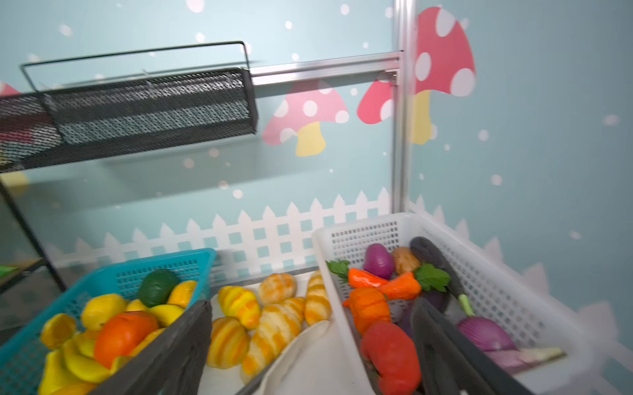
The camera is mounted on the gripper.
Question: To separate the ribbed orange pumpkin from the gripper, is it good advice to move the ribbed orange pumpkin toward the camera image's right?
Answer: yes

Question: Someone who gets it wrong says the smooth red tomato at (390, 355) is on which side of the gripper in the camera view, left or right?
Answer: left

